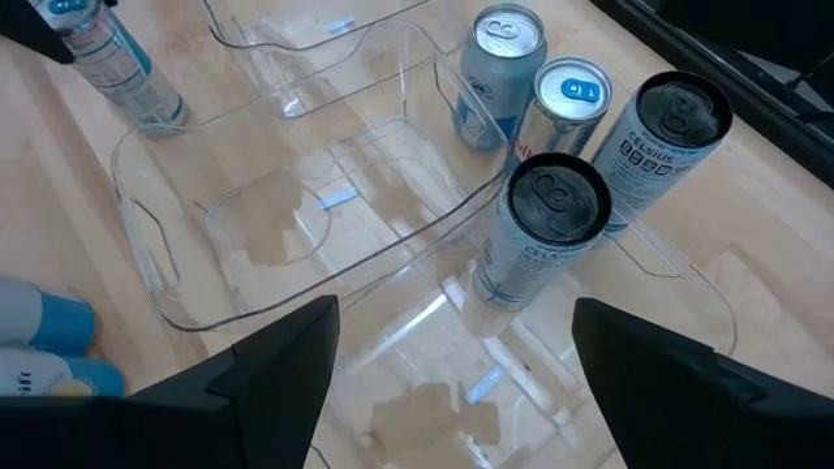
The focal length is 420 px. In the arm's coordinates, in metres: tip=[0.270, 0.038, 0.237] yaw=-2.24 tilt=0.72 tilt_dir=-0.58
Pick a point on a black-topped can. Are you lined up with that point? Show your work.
Black-topped can: pixel (551, 215)
Going straight down, the gripper lands at: (455, 368)
Offset right in the picture ≈ 0.051 m
Offset up in the picture ≈ 0.066 m
Picture right, in the arm's axes = (cos(yaw), sin(yaw)) = (cos(-2.24), sin(-2.24)) = (-0.620, -0.784)
Picture up, in the arm's axes = (-sin(yaw), cos(yaw)) = (0.784, -0.620)
Move = offset right × picture right + offset up × picture up = 0.051 × (-0.620, -0.784) + 0.066 × (0.784, -0.620) = (0.020, -0.081) m
Target = tip + move = (0.270, 0.038) + (0.020, -0.081) = (0.290, -0.043) m
Distance to move = √(0.020² + (-0.081)²) = 0.083 m
Lined up (within 0.02 m)? 0.083 ≥ 0.02, so no
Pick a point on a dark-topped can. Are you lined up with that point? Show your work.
Dark-topped can: pixel (670, 129)
Going straight down, the gripper lands at: (455, 368)
Offset right in the picture ≈ 0.127 m
Offset up in the picture ≈ 0.120 m
Picture right, in the arm's axes = (cos(yaw), sin(yaw)) = (cos(-2.24), sin(-2.24)) = (-0.620, -0.784)
Picture up, in the arm's axes = (-sin(yaw), cos(yaw)) = (0.784, -0.620)
Move = offset right × picture right + offset up × picture up = 0.127 × (-0.620, -0.784) + 0.120 × (0.784, -0.620) = (0.015, -0.174) m
Target = tip + move = (0.270, 0.038) + (0.015, -0.174) = (0.285, -0.136) m
Distance to move = √(0.015² + (-0.174)²) = 0.175 m
Lined up (within 0.02 m)? 0.175 ≥ 0.02, so no
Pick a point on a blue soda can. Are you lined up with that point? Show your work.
Blue soda can: pixel (504, 50)
Going straight down, the gripper lands at: (455, 368)
Offset right in the picture ≈ 0.042 m
Offset up in the picture ≈ 0.213 m
Picture right, in the arm's axes = (cos(yaw), sin(yaw)) = (cos(-2.24), sin(-2.24)) = (-0.620, -0.784)
Picture up, in the arm's axes = (-sin(yaw), cos(yaw)) = (0.784, -0.620)
Move = offset right × picture right + offset up × picture up = 0.042 × (-0.620, -0.784) + 0.213 × (0.784, -0.620) = (0.141, -0.165) m
Target = tip + move = (0.270, 0.038) + (0.141, -0.165) = (0.411, -0.127) m
Distance to move = √(0.141² + (-0.165)²) = 0.217 m
Lined up (within 0.02 m)? 0.217 ≥ 0.02, so no
